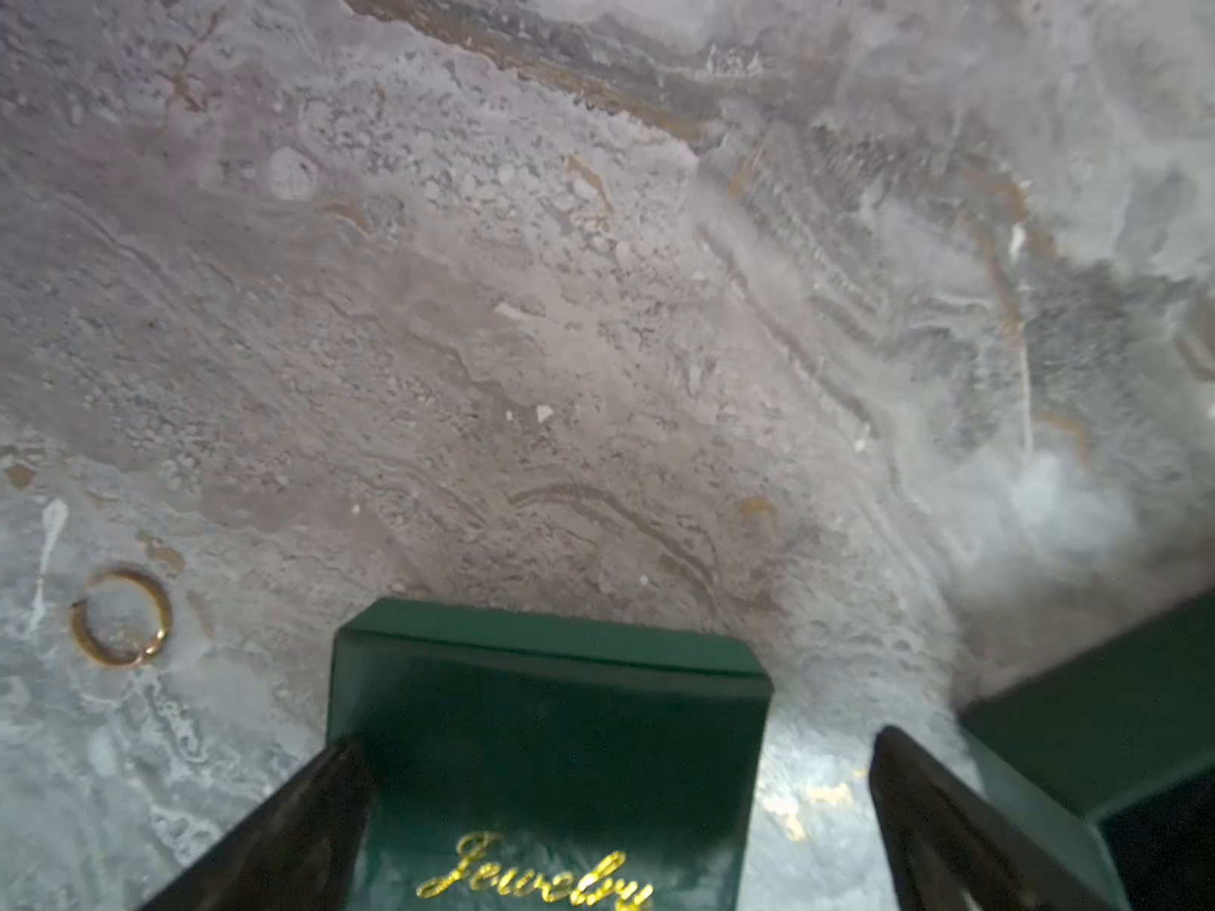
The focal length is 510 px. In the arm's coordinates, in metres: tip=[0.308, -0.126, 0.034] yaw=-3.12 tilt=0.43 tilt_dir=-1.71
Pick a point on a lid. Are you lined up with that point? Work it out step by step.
Lid: pixel (547, 733)
Spot straight below the gripper: (617, 755)
Gap right in the image ~ -0.012 m
Gap up in the image ~ 0.006 m
Image right, in the arm's axes = (cos(yaw), sin(yaw)) = (cos(-3.12), sin(-3.12)) = (-1.000, -0.022)
Image up, in the arm's axes = (-sin(yaw), cos(yaw)) = (0.022, -1.000)
Move = gap right * image right + gap up * image up = -0.012 * (-1.000, -0.022) + 0.006 * (0.022, -1.000) = (0.012, -0.006) m
Target = tip + move = (0.308, -0.126) + (0.012, -0.006) = (0.320, -0.132) m
Distance to move = sqrt(0.012**2 + (-0.006)**2) = 0.013 m
Lined up (within 0.02 m)? 0.013 < 0.02, so yes
